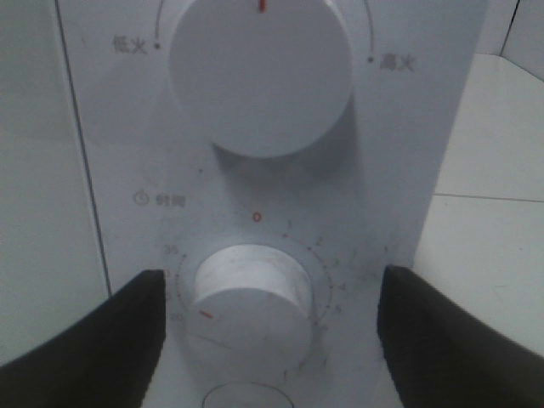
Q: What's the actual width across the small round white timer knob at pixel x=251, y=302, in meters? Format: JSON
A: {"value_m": 0.033}
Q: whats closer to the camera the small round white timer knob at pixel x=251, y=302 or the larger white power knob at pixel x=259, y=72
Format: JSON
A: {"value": "larger white power knob"}
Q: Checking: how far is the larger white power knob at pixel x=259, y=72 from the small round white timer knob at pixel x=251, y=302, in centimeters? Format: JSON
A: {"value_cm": 6.1}
